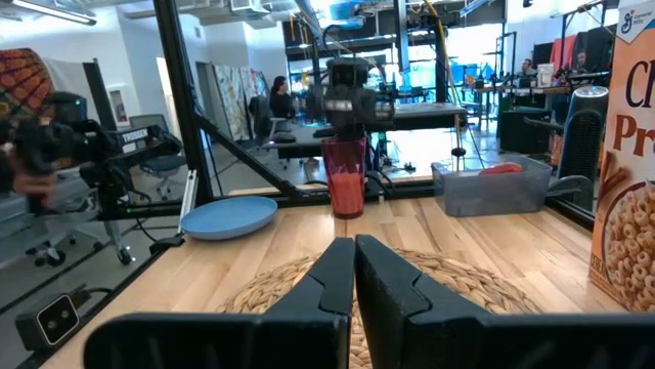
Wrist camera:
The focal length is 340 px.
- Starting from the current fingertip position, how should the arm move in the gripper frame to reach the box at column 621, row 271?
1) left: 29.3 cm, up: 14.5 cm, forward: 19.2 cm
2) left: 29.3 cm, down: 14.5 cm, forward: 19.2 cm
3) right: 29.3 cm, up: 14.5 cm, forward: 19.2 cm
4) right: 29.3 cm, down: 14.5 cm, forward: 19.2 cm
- 4)
